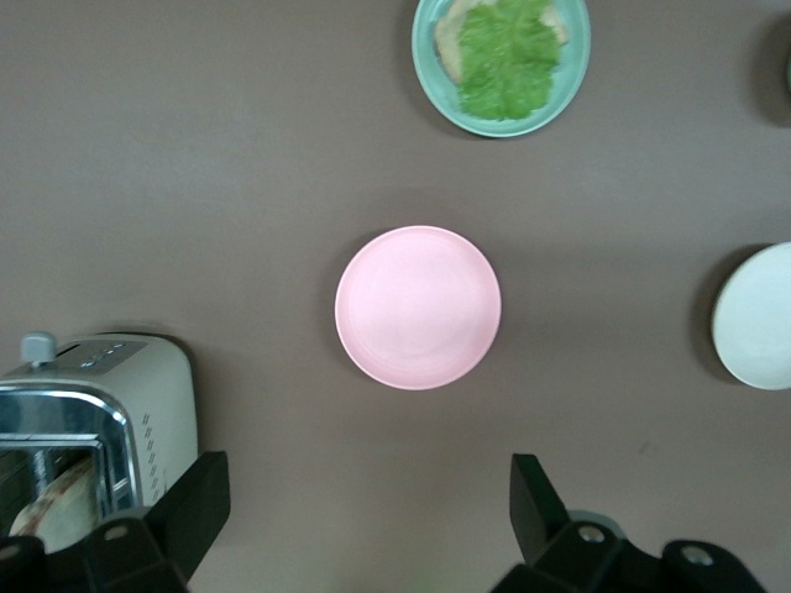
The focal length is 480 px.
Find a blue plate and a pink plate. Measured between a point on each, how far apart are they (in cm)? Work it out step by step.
Blue plate: pixel (440, 89), depth ≈ 52.9 cm
Pink plate: pixel (418, 290), depth ≈ 58.5 cm
Gap across the image ≈ 22.3 cm
Depth gap = 58.5 − 52.9 = 5.6 cm
Distance = √(gap across the image² + depth gap²) = √(22.3² + 5.6²) = 23.0 cm
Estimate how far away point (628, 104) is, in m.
0.570
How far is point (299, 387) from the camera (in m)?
0.599
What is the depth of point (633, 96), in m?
0.569
